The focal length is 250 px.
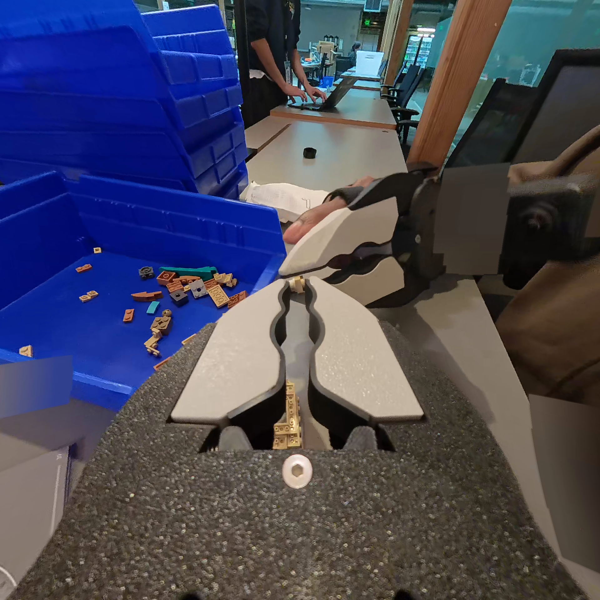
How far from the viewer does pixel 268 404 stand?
0.07 m

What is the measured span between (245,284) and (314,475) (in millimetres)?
293

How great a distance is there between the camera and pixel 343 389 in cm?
7.0

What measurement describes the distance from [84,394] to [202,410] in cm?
17.6

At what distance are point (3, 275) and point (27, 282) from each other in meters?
0.02

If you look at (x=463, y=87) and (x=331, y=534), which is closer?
(x=331, y=534)

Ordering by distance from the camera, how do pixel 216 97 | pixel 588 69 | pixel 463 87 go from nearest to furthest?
1. pixel 216 97
2. pixel 588 69
3. pixel 463 87

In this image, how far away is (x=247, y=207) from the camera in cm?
27.0

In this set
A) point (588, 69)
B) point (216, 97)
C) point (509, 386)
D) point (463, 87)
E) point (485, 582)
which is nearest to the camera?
point (485, 582)

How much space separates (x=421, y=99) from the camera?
4154 millimetres

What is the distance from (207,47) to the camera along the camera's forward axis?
36.7 cm

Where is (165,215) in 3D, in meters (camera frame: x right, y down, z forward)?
(-0.161, -0.101, 0.301)

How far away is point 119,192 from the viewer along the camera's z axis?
29.8cm

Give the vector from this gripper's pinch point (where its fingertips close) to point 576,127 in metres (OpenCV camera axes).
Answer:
(0.613, -0.371, 0.414)

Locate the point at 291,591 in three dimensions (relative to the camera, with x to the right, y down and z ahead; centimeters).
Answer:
(-0.1, 4.2, 3.7)

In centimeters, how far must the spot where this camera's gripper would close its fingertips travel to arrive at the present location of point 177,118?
25.0

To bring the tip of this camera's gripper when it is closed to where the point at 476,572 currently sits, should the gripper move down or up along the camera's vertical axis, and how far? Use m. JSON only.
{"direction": "down", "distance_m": 0.051}

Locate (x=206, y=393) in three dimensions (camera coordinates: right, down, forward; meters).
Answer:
(-0.026, 0.026, 0.069)

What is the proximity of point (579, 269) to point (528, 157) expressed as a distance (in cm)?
57.8

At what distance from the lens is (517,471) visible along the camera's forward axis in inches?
7.70

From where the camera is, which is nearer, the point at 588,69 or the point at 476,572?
the point at 476,572

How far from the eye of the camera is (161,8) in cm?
462.9

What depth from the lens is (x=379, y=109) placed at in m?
1.84

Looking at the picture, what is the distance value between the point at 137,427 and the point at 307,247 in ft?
0.36

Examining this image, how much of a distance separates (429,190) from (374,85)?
553.2 cm

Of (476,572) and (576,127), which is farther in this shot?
(576,127)

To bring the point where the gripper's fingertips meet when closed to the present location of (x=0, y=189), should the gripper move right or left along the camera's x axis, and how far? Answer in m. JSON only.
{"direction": "left", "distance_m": 0.297}
